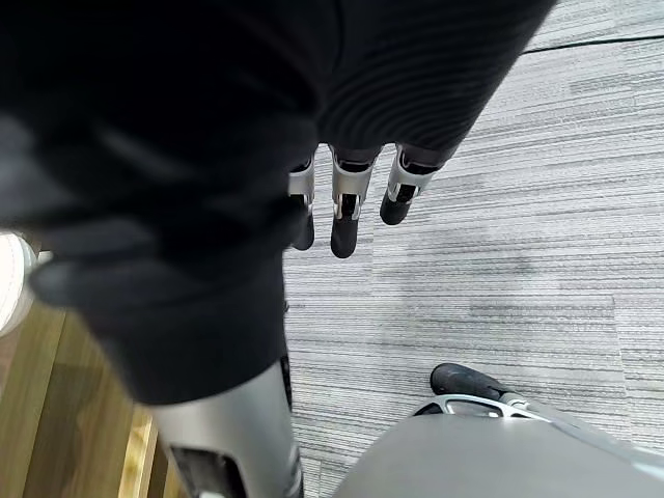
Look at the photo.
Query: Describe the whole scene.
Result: Black and silver robotic parts, including several dark-tipped fingers, fill much of the view above a grey floor with fine streaks. A smooth grey part with a black tip nearby pokes in from the bottom. At the lower left there is something wooden, with part of a round white object above it.
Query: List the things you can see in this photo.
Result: Robot fingers, black and silver robot parts, grey streaked floor, wooden surface, white round object.
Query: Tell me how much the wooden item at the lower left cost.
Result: Can't tell its price from a photo.
Query: Depth to the spot at pixel 647,363, please. Roughly is fine.
Result: Around 0.41 m.
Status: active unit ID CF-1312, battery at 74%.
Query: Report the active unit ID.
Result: The active unit ID is CF-1312.
Query: Let me know whether the grey striped floor near 498,291 is farther from the camera than 0.4 m. Yes or no?
Result: yes
Query: Measure how far the grey striped floor near 498,291 and the spot at pixel 598,161 are from each other. Roughly is fine.
Result: About 0.26 m.
Query: distance from camera to the spot at pixel 598,161? Roughly is fine.
Result: 0.49 m from the camera.
